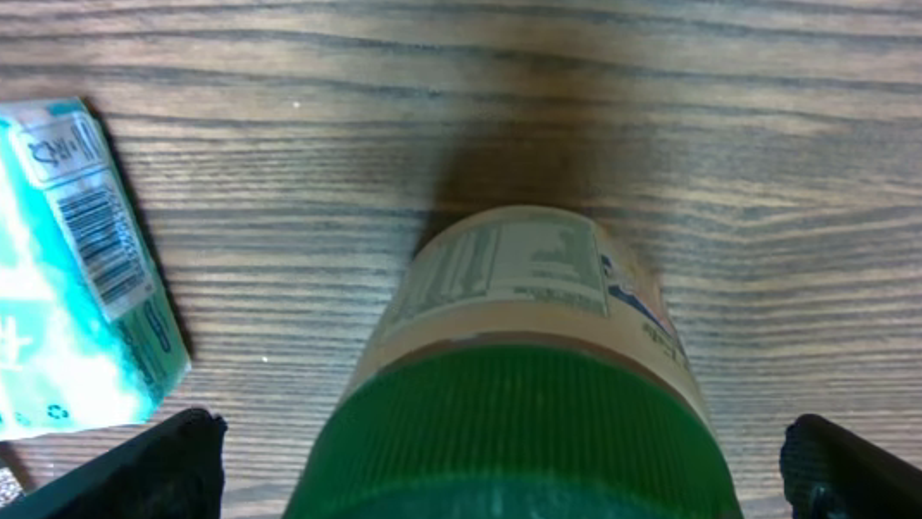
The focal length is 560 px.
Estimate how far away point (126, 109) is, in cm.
12.9
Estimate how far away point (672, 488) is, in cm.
6.1
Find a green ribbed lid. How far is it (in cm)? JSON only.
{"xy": [505, 445], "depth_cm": 6.1}
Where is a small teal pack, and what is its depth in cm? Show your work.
Position in the image: (80, 359)
Edges: (80, 100), (80, 428)
Span in the image = 428 − 100 = 328 px
Real span ≈ 7.5 cm
Distance from the camera = focal length × real span / span in the image = 560 × 7.5 / 328 = 12.8 cm
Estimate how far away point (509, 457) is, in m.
0.059
